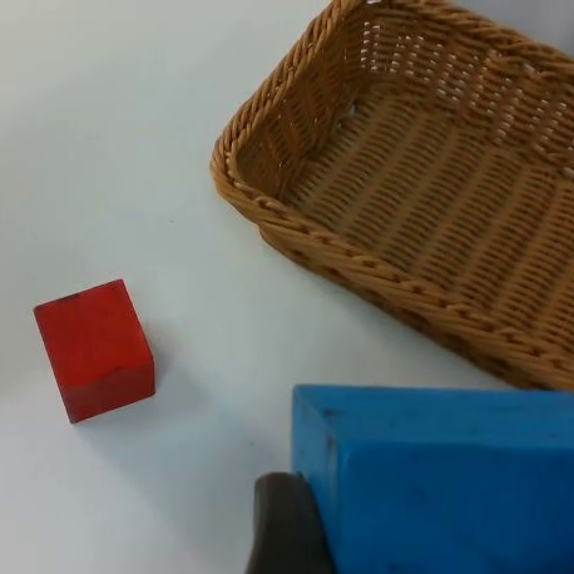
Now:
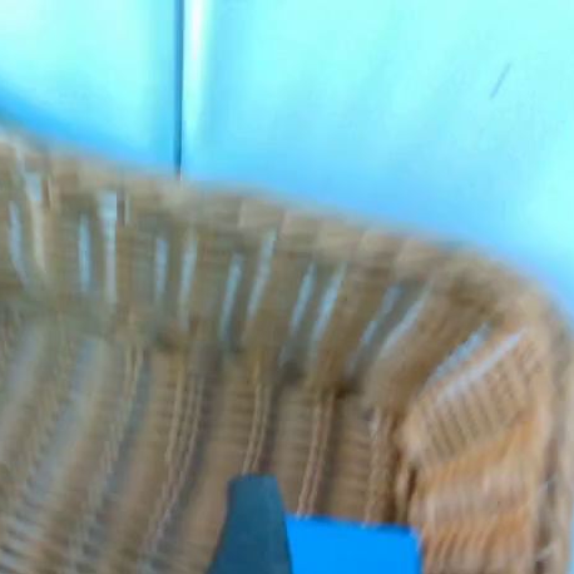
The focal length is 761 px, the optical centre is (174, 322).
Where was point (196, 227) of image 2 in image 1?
out of view
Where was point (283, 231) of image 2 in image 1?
out of view
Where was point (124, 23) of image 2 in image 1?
out of view
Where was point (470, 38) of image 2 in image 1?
out of view
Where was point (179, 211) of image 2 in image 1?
out of view
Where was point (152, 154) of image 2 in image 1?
hidden
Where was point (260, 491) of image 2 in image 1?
on the gripper
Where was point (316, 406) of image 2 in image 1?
out of view
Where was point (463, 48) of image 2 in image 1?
out of view
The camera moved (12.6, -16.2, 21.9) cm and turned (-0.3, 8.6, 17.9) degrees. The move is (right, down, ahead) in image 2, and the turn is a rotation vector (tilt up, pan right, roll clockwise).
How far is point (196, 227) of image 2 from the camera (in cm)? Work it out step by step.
Match in image 1: out of view, so can't triangulate
Estimated depth ≈ 23.9 cm
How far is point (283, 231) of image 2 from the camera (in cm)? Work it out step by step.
Match in image 1: out of view, so can't triangulate
Estimated depth ≈ 23.4 cm
